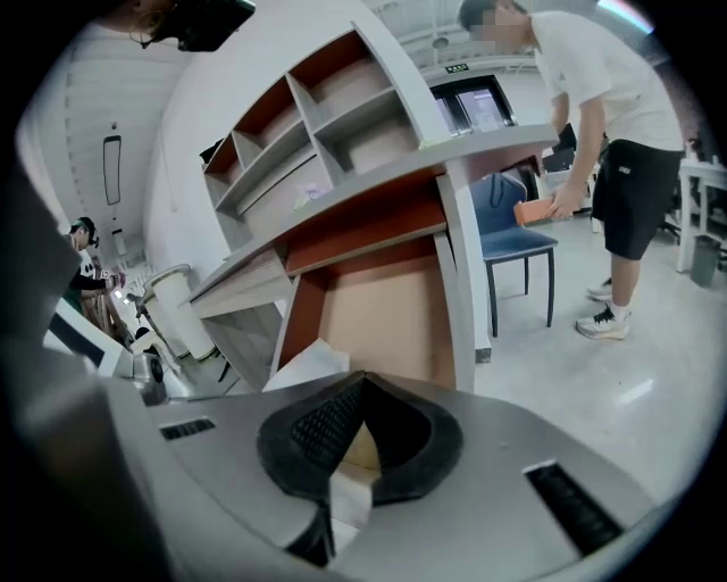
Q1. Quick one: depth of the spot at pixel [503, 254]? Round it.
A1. 60 cm

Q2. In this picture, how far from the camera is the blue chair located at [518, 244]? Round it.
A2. 61 cm

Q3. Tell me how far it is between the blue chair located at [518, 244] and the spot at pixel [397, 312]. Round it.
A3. 80 cm

